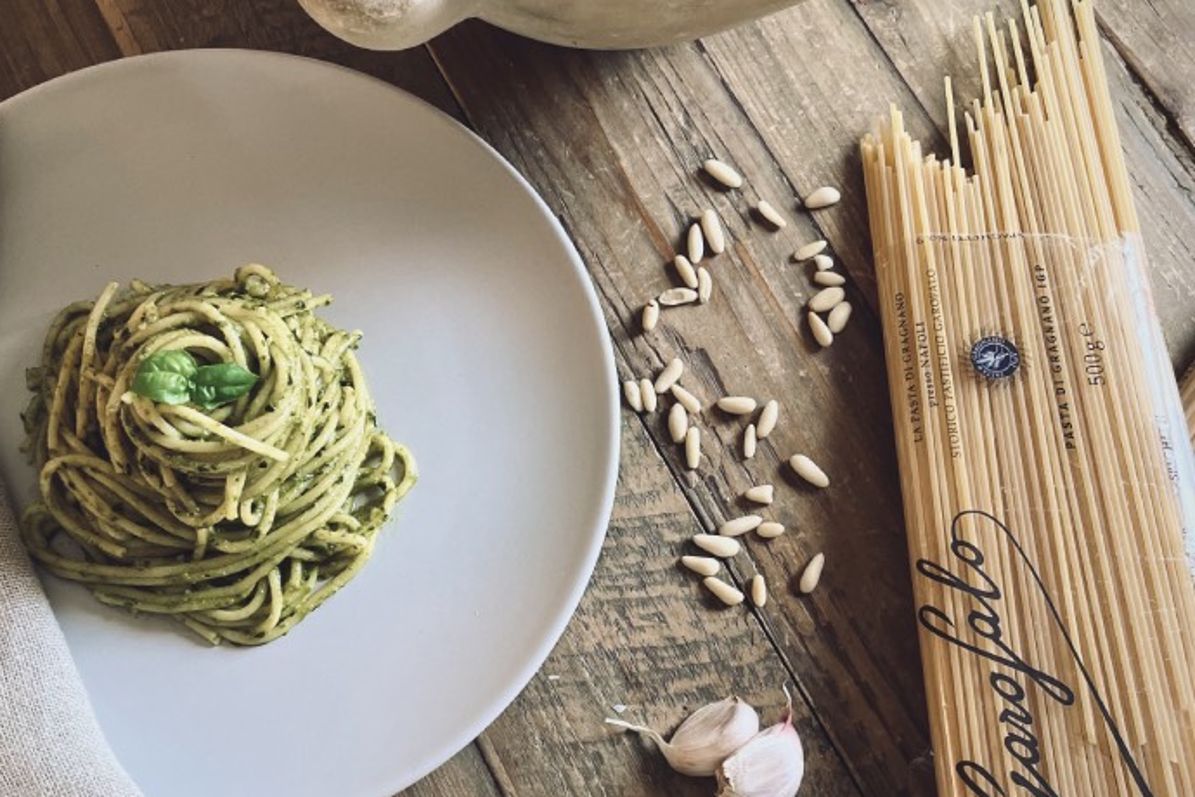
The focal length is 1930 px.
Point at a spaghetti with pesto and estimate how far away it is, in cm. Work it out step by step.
Pixel: (208, 463)
Opposite edges: (32, 369), (374, 539)
Apparent span = sqrt((374 - 32)^2 + (539 - 369)^2) = 382 px
True span: about 12.6 cm
Depth = focal length * true span / apparent span = 1930 * 12.6 / 382 = 63.7 cm
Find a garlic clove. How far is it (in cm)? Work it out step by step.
Pixel: (704, 737)
Opposite edges: (610, 725), (755, 723)
Apparent span = sqrt((755 - 610)^2 + (725 - 723)^2) = 145 px
True span: about 5.1 cm
Depth = focal length * true span / apparent span = 1930 * 5.1 / 145 = 67.9 cm
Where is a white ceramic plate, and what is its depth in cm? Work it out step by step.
Pixel: (430, 376)
Opposite edges: (215, 51), (416, 778)
Apparent span = sqrt((416 - 215)^2 + (778 - 51)^2) = 754 px
True span: about 25.5 cm
Depth = focal length * true span / apparent span = 1930 * 25.5 / 754 = 65.3 cm
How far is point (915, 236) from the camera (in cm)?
69.7
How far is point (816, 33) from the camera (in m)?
0.74
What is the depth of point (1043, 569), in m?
0.66
